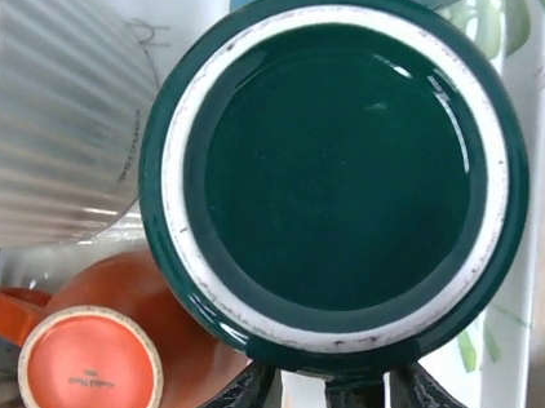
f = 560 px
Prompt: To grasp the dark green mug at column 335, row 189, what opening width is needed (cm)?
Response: Approximately 7.7 centimetres.

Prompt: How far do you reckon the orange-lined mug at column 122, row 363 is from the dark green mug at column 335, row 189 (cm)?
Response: Approximately 7.5 centimetres.

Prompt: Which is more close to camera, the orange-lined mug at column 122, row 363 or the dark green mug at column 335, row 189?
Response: The dark green mug.

